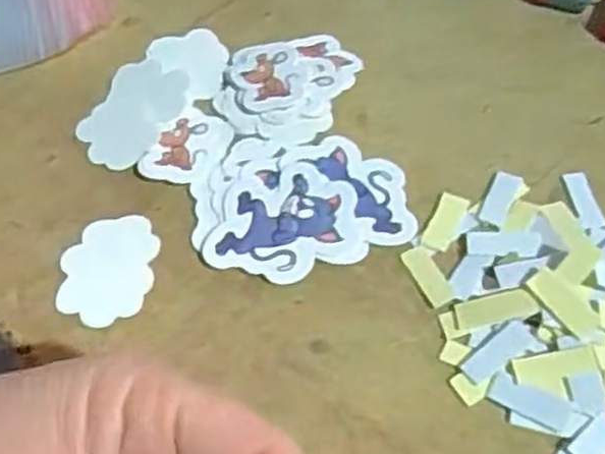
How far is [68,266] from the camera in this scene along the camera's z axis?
0.326 meters

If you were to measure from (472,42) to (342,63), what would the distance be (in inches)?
2.56

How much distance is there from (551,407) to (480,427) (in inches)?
1.00

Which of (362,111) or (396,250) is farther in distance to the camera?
(362,111)

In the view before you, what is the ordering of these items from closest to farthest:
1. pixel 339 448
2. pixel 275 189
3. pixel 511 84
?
pixel 339 448 → pixel 275 189 → pixel 511 84

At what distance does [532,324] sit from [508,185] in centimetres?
6.7

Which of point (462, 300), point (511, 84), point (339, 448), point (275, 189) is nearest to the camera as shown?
point (339, 448)

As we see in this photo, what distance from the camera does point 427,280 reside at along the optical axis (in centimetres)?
31.5

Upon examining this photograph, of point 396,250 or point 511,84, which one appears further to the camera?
point 511,84

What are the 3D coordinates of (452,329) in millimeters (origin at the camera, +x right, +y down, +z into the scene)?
(56, 38, 302)

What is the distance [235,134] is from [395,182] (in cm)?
7.6

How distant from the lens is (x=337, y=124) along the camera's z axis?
0.363m

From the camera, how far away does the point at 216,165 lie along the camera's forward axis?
0.349 meters

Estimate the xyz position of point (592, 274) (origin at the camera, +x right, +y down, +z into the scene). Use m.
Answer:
(0.105, 0.017, 0.294)

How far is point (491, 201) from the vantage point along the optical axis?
0.334 metres

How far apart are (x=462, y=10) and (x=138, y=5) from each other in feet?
0.540

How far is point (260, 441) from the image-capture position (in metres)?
0.193

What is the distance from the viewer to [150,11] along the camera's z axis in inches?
16.16

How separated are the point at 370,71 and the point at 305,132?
52mm

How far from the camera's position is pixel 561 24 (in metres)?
0.397

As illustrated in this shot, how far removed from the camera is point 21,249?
0.331 m

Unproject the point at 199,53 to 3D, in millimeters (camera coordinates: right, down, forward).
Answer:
(-49, -83, 384)
